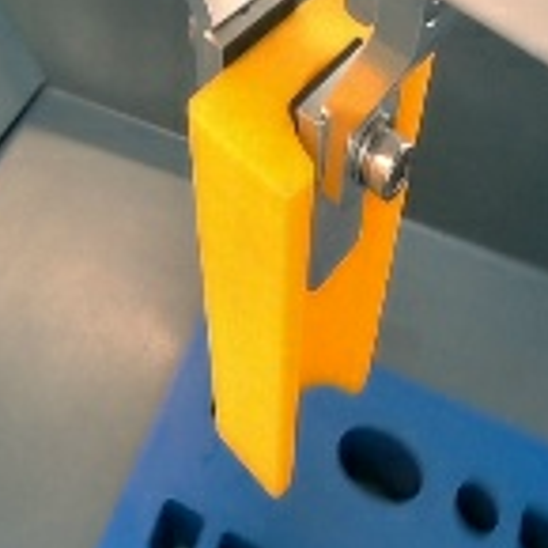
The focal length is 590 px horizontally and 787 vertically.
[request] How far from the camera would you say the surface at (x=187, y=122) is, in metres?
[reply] Roughly 0.497 m from the viewpoint.
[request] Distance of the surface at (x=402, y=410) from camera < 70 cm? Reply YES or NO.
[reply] YES.
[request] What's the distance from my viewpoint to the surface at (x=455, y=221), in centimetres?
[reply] The depth is 44.8 cm.
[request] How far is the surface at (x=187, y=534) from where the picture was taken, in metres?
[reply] It's 0.311 m away.
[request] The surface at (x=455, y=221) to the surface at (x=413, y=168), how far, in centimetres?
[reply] They're about 4.4 cm apart.
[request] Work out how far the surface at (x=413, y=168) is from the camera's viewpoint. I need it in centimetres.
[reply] Roughly 44.1 cm.
